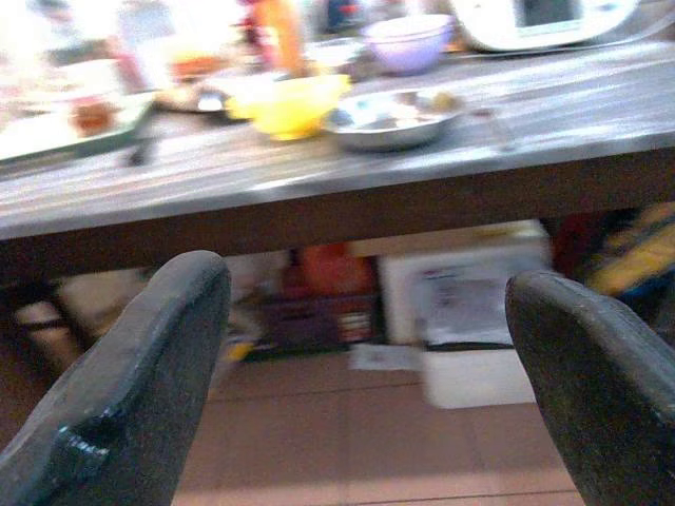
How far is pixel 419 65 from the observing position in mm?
703

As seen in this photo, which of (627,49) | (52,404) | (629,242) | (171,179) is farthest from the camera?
(629,242)

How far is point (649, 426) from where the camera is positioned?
57 millimetres

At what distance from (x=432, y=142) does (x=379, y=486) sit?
0.709 meters

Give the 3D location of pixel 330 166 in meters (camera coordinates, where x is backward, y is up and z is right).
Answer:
(-0.429, 0.087, -0.011)

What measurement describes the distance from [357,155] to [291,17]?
1.303 ft

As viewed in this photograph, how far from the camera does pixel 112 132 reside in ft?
2.013

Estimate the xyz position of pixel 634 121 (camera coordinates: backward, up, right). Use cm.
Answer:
(-40.6, 12.5, 27.9)

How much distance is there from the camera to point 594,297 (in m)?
0.076

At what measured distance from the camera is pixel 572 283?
86 millimetres

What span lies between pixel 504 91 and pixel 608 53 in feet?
0.744

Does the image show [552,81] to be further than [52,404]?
Yes

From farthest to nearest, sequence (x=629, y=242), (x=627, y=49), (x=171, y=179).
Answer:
(x=629, y=242)
(x=627, y=49)
(x=171, y=179)

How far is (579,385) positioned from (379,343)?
3.543ft

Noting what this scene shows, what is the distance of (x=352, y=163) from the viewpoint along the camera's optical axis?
42.4 centimetres

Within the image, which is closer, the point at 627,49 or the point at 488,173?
the point at 488,173

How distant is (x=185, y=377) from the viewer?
0.074m

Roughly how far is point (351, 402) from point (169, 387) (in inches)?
39.17

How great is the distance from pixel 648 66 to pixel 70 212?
0.704 meters

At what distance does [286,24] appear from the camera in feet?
2.285

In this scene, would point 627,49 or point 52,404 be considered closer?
point 52,404

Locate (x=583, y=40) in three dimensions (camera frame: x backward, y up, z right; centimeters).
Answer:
(-67.4, 33.7, 38.3)

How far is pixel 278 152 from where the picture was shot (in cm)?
48.8
